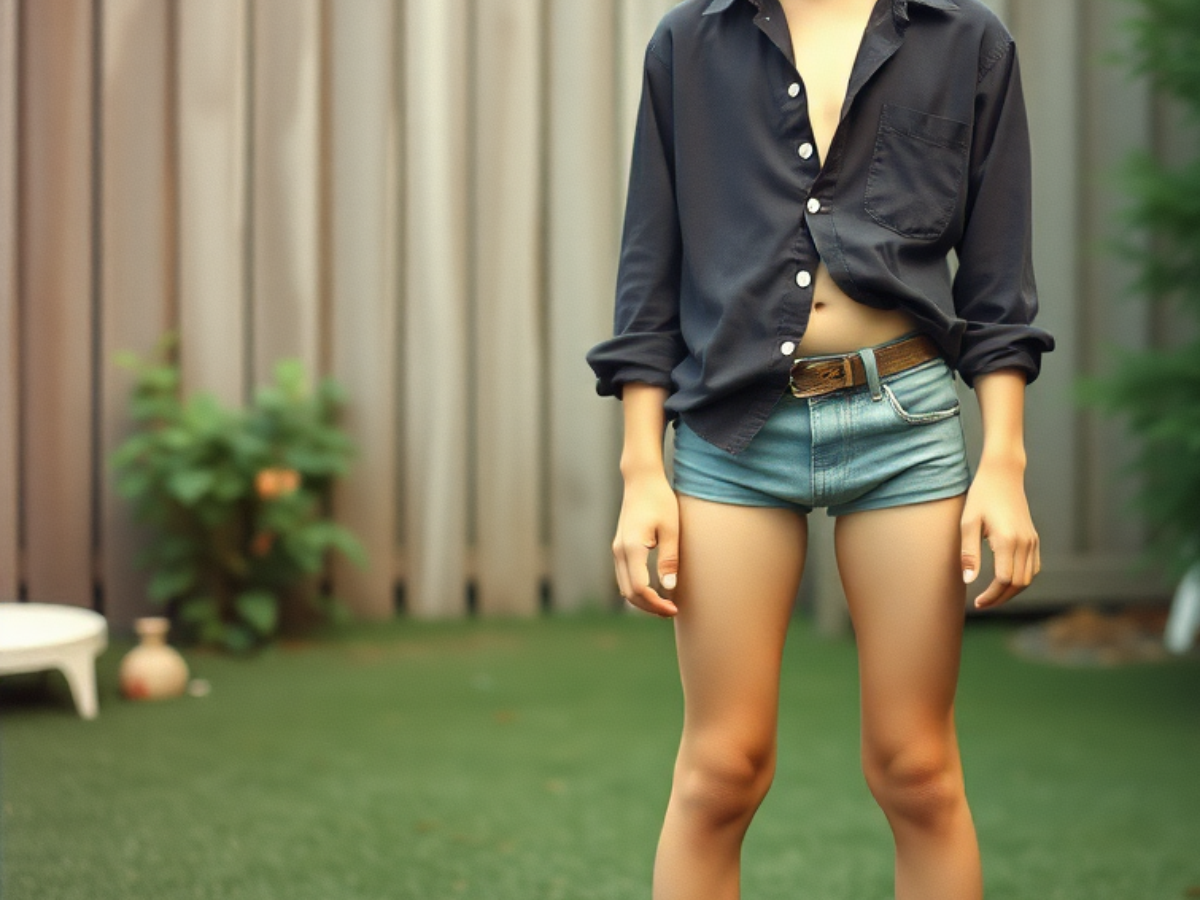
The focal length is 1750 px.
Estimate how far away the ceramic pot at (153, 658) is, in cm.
426.2
